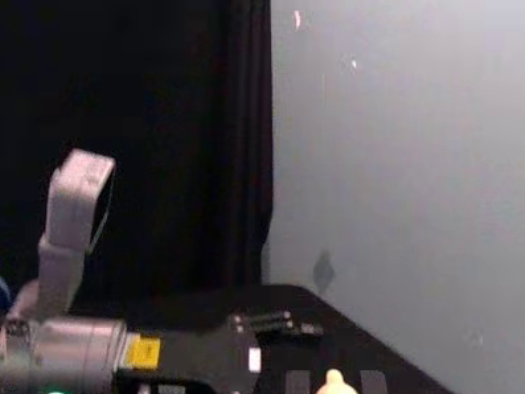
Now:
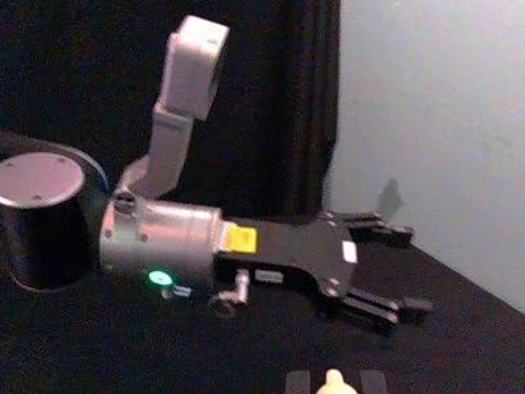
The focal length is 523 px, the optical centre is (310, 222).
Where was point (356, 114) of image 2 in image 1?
[290, 187]
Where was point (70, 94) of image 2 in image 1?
out of view
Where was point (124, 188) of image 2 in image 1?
[16, 313]
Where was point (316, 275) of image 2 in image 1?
[218, 389]
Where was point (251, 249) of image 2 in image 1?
[153, 363]
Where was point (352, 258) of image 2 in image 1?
[256, 367]
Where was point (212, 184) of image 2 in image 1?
[149, 258]
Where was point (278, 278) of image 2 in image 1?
[181, 392]
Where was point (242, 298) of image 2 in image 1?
out of view
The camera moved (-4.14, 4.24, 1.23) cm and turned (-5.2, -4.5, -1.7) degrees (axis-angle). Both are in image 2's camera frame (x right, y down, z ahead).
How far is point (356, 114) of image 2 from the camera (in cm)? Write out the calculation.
Same point in image 1: (290, 187)
Lens distortion: small
Without the rotation = (290, 187) rotated by (5.2, 4.5, 1.7) degrees = (333, 139)
Shift in y = 139 - 114 = 25 px
Pixels from centre = 139 - 222 = -83 px
Depth = (focal length × move down - pixels from centre × move ahead) / shift = (523 × 4.24 - (-83) × 1.23) / 25 = (2217.52 - (-102.09)) / 25 = 2319.61 / 25 = 92.8 cm
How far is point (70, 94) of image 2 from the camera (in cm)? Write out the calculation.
Same point in image 1: out of view, so can't triangulate
Depth by eye ≈ 87.0 cm
